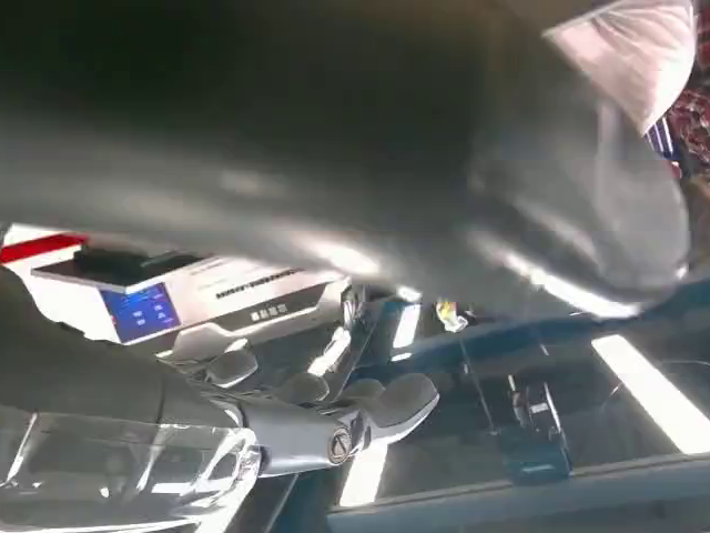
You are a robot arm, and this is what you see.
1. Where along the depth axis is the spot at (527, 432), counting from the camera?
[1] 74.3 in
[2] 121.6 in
[1] 74.3 in
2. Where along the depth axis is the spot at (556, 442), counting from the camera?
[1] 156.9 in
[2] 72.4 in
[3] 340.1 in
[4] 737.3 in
[2] 72.4 in
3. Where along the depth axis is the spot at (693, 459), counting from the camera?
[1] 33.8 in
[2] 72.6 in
[2] 72.6 in
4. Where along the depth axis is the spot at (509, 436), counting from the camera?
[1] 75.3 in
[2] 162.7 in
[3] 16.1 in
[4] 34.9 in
[1] 75.3 in
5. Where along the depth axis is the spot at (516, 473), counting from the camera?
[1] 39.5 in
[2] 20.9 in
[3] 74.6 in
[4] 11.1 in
[3] 74.6 in
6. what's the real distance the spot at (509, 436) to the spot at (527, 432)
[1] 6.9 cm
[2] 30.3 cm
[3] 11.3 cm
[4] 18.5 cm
[1] 6.9 cm
